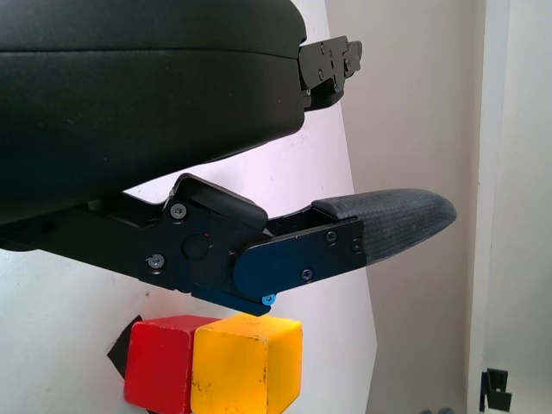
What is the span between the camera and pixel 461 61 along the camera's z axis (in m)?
0.509

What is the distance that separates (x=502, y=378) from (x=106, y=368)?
0.833m

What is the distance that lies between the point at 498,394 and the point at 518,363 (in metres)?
0.082

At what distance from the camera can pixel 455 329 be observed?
0.728 m

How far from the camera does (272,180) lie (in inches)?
14.70

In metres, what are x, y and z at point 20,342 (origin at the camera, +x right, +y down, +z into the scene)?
(-0.113, 0.062, 0.149)

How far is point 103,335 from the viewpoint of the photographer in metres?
0.186

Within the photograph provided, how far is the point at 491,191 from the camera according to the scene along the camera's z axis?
0.523m

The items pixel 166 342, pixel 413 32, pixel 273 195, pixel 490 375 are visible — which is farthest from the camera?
pixel 490 375

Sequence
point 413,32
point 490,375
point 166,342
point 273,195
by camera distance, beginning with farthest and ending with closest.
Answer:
point 490,375
point 413,32
point 273,195
point 166,342

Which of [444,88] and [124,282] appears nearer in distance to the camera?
[124,282]

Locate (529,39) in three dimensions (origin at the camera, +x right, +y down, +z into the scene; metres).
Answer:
(0.361, -0.234, 0.476)

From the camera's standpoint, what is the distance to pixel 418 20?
511 millimetres

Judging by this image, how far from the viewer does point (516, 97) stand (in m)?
0.512

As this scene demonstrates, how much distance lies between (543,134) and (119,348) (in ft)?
2.052

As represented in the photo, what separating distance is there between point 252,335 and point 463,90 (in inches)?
20.74

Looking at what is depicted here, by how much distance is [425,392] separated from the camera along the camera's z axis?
0.845m

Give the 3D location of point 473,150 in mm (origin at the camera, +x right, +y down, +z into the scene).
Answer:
(328, -89, 556)

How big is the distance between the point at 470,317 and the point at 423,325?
0.420ft

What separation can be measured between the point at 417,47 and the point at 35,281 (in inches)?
22.60

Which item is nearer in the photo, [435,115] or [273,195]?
[273,195]

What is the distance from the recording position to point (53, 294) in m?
0.162
